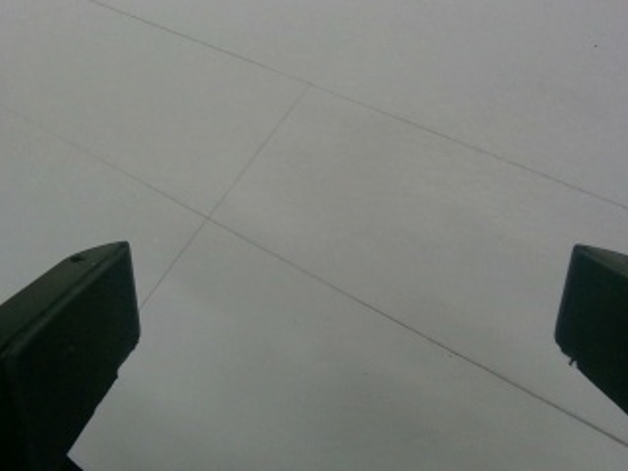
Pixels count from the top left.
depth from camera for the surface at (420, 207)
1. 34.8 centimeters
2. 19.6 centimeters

2

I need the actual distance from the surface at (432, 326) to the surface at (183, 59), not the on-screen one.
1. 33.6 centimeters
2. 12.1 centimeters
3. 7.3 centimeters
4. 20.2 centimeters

4

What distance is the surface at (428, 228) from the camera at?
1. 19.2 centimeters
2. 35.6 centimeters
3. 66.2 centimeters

1

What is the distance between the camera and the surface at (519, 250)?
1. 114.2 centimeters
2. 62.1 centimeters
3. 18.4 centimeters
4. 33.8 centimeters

3

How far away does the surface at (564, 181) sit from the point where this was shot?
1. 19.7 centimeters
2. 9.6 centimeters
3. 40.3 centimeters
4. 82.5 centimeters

1

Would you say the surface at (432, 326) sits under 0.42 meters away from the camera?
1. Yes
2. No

1

